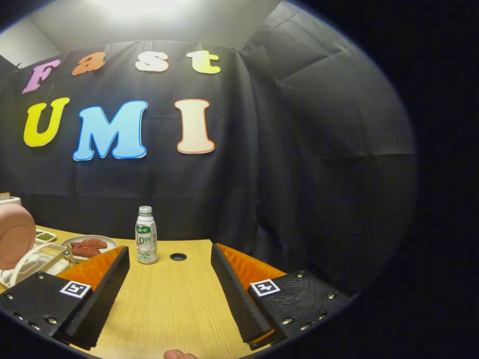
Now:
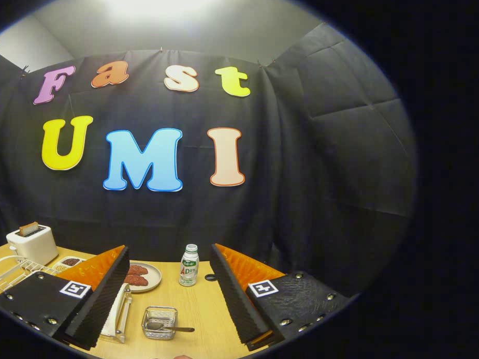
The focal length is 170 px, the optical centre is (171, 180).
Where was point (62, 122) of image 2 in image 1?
[44, 105]
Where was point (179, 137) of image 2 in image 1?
[145, 108]
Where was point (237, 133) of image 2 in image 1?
[206, 103]
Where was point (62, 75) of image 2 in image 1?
[49, 68]
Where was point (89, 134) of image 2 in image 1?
[65, 113]
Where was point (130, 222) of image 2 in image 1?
[95, 193]
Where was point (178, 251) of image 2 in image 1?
hidden
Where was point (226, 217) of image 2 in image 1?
[196, 187]
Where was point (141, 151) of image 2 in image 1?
[109, 122]
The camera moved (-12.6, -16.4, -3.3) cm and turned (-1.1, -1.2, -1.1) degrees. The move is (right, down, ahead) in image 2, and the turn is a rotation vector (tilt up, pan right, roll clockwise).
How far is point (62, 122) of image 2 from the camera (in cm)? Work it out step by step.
Match in image 1: (44, 105)
Lens distortion: too large to triangulate
Depth ≈ 69.4 cm
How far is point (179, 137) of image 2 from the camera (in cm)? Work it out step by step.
Match in image 1: (145, 108)
Lens distortion: too large to triangulate
Depth ≈ 71.5 cm
